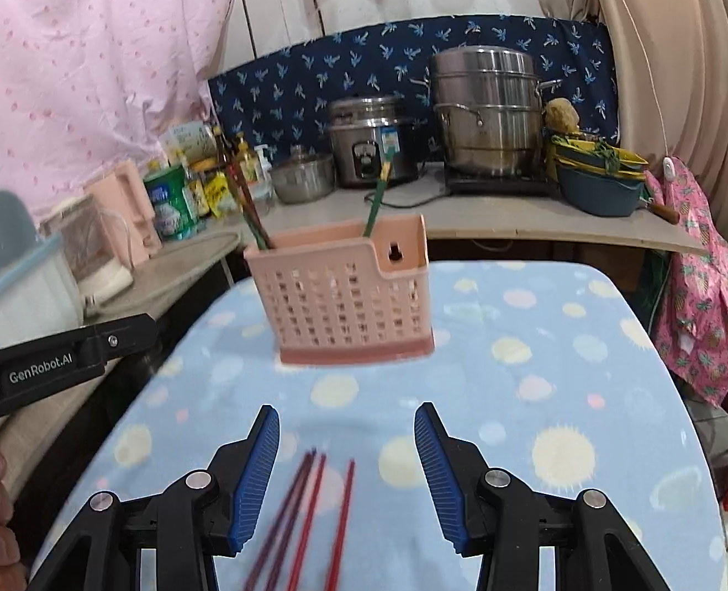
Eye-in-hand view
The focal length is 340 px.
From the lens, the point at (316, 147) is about 118.6 cm away.
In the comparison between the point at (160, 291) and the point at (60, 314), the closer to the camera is the point at (60, 314).
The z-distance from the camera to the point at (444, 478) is 8.0 cm.
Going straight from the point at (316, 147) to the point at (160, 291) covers 89.0 cm.
